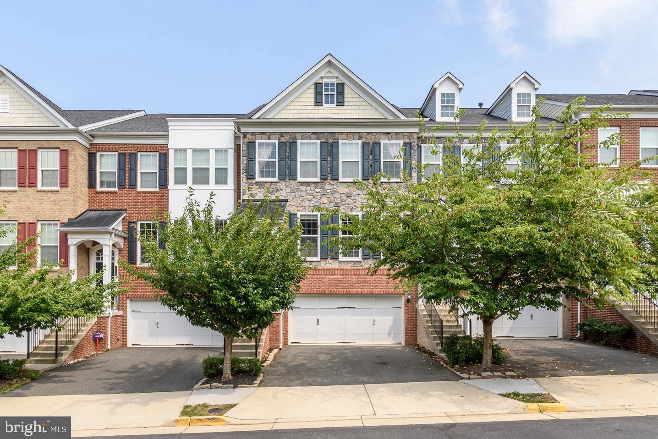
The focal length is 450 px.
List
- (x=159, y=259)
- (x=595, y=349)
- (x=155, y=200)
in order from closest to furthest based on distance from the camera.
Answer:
1. (x=159, y=259)
2. (x=595, y=349)
3. (x=155, y=200)

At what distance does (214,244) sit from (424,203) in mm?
5286

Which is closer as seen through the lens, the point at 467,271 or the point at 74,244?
the point at 467,271

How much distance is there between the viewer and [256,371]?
1262 cm

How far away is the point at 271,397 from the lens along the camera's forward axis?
11.0 metres

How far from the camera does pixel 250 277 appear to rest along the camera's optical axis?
1095cm

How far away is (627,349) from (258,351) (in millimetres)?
13224

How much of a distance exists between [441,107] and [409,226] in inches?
455

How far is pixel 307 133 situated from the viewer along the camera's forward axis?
1914 cm

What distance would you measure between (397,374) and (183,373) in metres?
6.62

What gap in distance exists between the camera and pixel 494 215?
1057 centimetres

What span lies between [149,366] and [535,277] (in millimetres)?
12327

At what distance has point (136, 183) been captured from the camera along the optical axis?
1962 cm

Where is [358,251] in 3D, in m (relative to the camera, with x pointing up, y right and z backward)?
(-1.34, 1.24, -18.76)

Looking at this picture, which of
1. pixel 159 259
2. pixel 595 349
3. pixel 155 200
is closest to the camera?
pixel 159 259

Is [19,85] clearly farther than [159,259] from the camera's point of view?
Yes

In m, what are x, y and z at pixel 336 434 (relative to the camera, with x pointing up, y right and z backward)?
(-4.15, 0.15, -8.62)

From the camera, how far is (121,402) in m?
11.0

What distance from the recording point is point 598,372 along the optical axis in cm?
1276

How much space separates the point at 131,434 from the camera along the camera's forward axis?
888 cm

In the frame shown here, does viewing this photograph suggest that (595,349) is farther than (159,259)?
Yes

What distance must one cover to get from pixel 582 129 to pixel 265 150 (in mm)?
11968

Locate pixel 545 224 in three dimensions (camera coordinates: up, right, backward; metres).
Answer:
(-0.12, 4.97, -10.28)
